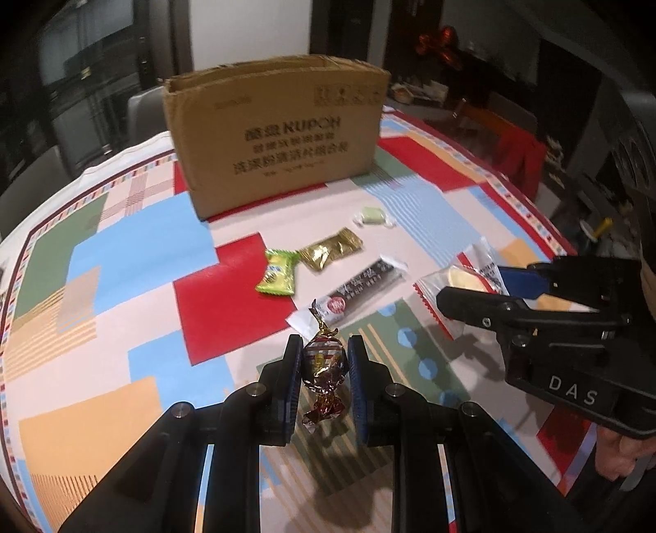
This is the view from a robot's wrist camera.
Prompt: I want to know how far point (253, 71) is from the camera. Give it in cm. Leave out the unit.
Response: 24.5

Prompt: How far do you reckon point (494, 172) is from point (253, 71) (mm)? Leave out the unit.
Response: 459

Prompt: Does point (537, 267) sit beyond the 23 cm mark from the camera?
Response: No.

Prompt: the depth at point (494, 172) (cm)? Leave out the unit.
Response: 38.4

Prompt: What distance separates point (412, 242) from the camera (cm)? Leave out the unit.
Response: 25.4

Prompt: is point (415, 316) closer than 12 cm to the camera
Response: No.

